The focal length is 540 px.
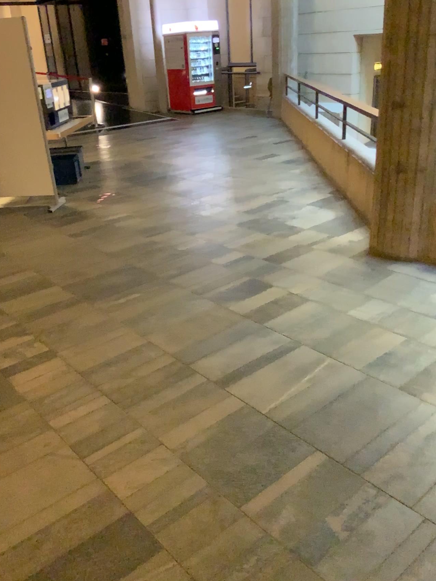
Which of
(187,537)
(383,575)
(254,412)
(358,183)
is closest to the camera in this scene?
(383,575)

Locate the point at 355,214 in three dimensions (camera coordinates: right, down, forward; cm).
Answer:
(126, -70, 495)

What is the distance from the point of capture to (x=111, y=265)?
14.2 ft

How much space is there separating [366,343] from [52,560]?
1918mm

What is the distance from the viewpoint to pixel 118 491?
213cm

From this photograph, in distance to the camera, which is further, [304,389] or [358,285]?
[358,285]

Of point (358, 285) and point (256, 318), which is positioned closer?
point (256, 318)

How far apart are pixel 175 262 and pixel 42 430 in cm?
205

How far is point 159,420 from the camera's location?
2.52 meters

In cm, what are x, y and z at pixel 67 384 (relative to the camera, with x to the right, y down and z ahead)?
(-78, 49, 282)

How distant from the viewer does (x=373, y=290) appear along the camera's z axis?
3627 mm

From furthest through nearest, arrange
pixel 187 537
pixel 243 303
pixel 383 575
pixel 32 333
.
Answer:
pixel 243 303
pixel 32 333
pixel 187 537
pixel 383 575

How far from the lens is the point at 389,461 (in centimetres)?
219

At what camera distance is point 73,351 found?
3.13 metres

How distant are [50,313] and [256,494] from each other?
208cm

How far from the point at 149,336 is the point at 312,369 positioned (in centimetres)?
100

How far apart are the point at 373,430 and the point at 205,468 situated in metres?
0.75

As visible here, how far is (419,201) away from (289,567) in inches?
110

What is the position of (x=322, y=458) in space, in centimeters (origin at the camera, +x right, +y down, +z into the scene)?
(43, 69, 223)

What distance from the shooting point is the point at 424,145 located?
11.9 feet

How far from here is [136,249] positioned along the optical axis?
15.1 feet

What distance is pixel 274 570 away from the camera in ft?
5.85
